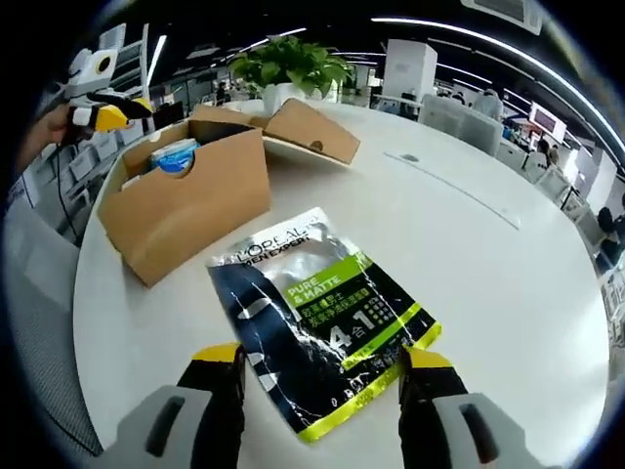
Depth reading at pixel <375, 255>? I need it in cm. The distance from the camera to pixel <375, 255> is 17.4 centimetres.
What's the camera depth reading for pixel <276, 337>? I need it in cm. The camera sees pixel <276, 337> at a depth of 12.0 centimetres.
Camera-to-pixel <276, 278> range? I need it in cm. Pixel <276, 278> has a depth from the camera of 15.1 centimetres.
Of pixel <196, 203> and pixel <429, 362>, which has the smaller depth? Of pixel <196, 203> and pixel <429, 362>, the one in front from the camera's view is pixel <429, 362>.
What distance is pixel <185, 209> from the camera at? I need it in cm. Along the camera's viewing axis, pixel <185, 209> is 13.7 centimetres out.
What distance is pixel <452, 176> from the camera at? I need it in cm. Pixel <452, 176> appears at a camera distance of 31.7 centimetres.
